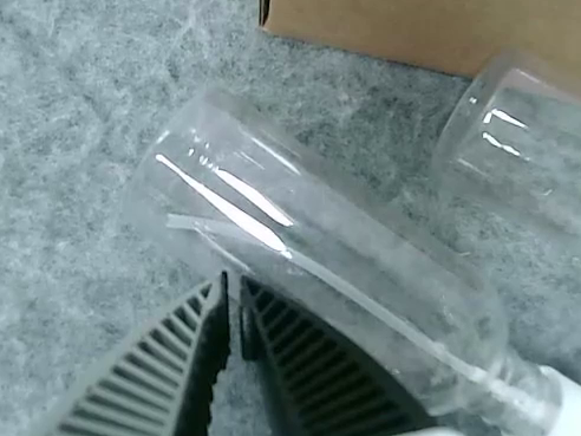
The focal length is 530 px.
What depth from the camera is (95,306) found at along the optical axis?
15.1 cm

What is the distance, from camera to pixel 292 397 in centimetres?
9.1

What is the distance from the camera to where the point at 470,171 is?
0.158m

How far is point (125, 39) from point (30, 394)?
10.6cm

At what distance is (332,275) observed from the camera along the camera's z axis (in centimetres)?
14.5

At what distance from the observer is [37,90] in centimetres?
16.1

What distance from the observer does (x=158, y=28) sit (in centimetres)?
16.5

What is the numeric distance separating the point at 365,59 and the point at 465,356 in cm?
9.4

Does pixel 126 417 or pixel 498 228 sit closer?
pixel 126 417

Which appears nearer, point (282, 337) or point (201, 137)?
point (282, 337)

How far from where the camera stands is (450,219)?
16.0 centimetres

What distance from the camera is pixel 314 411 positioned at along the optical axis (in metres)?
0.087

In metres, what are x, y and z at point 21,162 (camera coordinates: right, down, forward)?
(-0.079, -0.016, 0.157)

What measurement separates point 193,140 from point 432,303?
3.22 inches

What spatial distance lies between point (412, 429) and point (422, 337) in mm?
62

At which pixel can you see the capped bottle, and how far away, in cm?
(304, 258), 14.6 cm

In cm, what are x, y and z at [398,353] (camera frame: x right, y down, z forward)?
(2.9, 3.7, 14.3)
